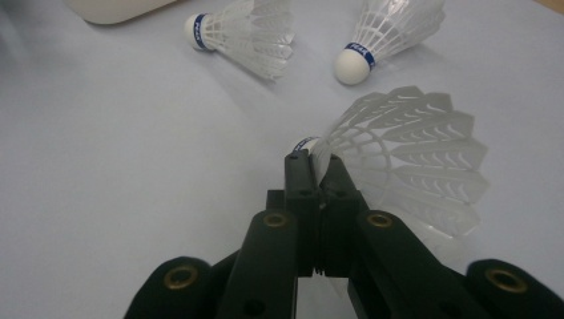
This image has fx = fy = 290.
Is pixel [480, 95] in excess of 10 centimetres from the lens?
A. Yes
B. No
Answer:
A.
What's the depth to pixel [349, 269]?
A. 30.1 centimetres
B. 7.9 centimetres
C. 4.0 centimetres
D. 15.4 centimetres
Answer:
B.
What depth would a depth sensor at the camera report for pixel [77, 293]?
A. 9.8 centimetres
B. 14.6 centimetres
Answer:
B.
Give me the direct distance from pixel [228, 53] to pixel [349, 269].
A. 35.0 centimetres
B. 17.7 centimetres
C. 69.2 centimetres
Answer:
B.
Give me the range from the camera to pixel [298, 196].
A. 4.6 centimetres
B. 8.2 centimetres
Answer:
B.
